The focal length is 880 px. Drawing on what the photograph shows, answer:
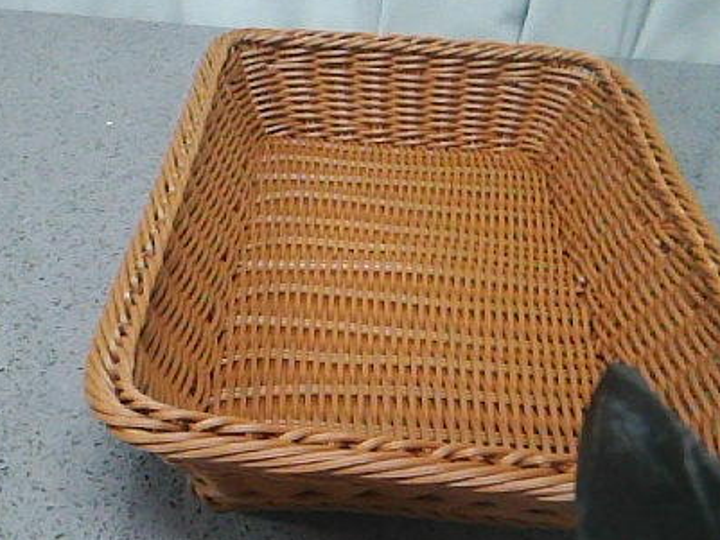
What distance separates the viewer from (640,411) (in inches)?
3.69

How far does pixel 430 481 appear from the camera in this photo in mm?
261

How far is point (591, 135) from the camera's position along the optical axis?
0.498 meters

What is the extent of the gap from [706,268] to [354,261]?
160 millimetres

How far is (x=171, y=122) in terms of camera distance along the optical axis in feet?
1.839

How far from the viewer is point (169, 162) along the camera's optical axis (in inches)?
15.51

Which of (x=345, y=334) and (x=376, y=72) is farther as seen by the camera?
(x=376, y=72)

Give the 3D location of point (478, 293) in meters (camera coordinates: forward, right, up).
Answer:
(0.428, 0.057, -0.011)

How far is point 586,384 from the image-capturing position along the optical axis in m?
0.384

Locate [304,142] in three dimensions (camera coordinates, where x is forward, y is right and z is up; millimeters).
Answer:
(537, -34, 78)

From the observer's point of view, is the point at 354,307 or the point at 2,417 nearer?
the point at 2,417

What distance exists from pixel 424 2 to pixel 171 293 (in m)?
0.442

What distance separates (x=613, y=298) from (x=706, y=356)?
69 millimetres

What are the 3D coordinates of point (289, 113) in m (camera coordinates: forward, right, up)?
(0.537, -0.043, 0.096)

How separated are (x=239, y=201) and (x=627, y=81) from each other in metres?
0.230

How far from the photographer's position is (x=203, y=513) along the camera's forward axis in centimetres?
31.9

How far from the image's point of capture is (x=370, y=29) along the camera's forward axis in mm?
718

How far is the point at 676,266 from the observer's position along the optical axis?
38.4cm

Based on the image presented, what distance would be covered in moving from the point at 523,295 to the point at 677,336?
0.272 ft

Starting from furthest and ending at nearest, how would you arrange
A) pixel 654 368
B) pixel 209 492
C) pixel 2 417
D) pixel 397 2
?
pixel 397 2 > pixel 654 368 > pixel 2 417 > pixel 209 492

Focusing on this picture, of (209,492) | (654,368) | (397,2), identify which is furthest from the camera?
(397,2)

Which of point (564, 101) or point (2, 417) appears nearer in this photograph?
point (2, 417)

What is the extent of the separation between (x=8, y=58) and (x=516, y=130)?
0.359 meters
